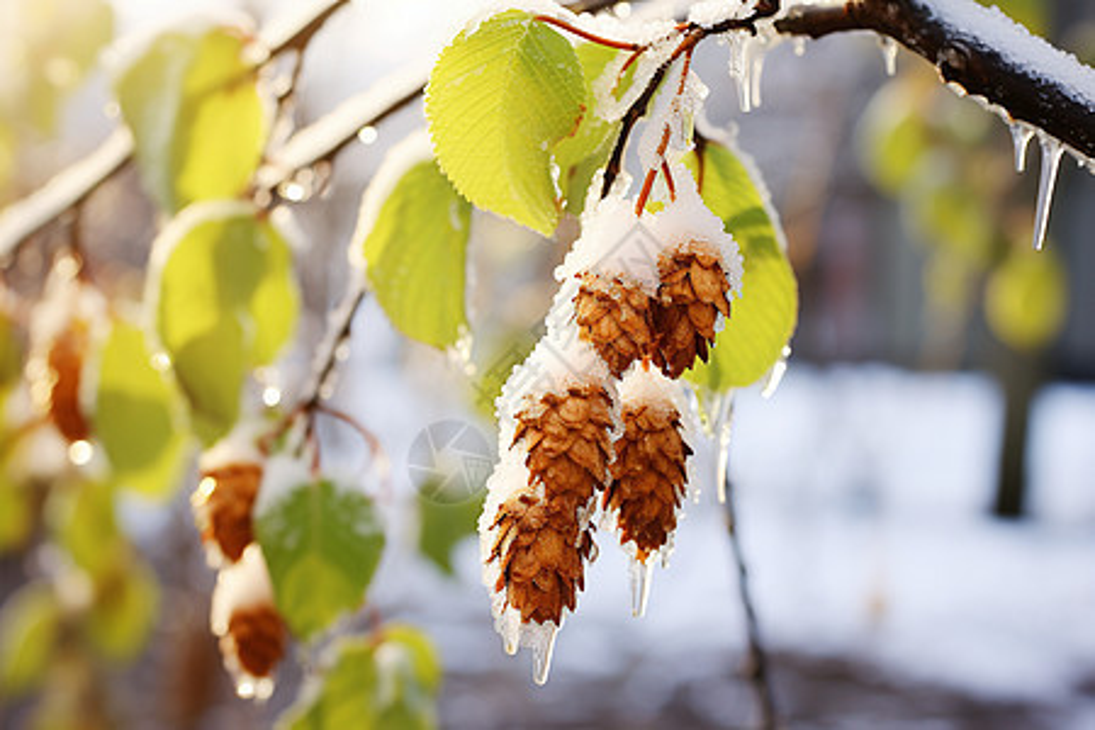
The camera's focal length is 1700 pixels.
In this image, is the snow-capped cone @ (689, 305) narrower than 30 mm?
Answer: yes
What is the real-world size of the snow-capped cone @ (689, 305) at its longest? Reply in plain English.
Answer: In real life, the snow-capped cone @ (689, 305) is about 21 mm long.
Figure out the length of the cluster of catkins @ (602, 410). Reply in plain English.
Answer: The length of the cluster of catkins @ (602, 410) is about 74 mm.
